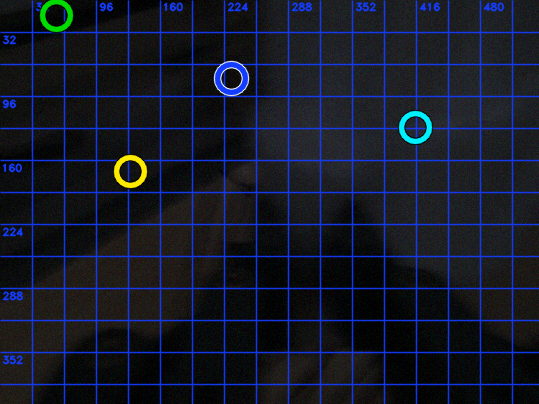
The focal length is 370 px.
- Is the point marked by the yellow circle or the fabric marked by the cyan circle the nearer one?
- the fabric marked by the cyan circle
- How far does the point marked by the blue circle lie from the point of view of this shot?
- 1689 millimetres
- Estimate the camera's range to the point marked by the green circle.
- 796 millimetres
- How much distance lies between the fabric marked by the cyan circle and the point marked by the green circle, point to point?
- 945 millimetres
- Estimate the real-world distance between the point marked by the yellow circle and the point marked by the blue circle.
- 623 millimetres
